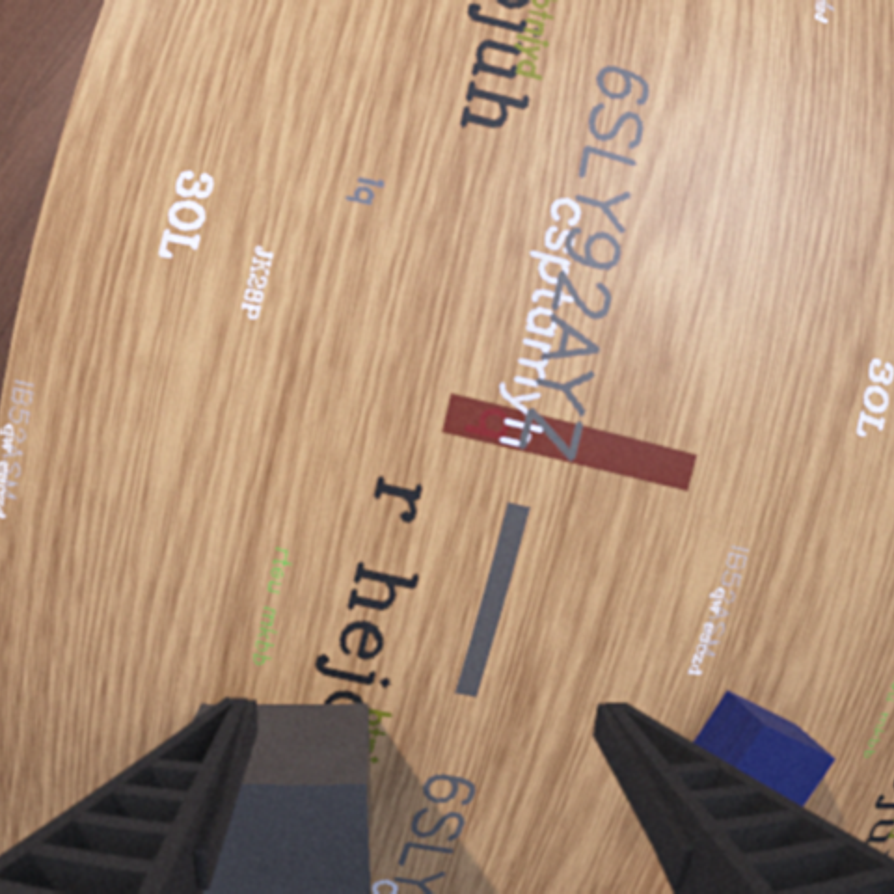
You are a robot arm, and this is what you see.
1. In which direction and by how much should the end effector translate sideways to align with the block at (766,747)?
The lateral move that lines the hand up with the block at (766,747) is 91 mm right.
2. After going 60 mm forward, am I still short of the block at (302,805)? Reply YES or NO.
NO.
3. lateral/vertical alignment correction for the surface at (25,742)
Relative to where the gripper currently aims, the surface at (25,742) lies 109 mm left and 50 mm down.
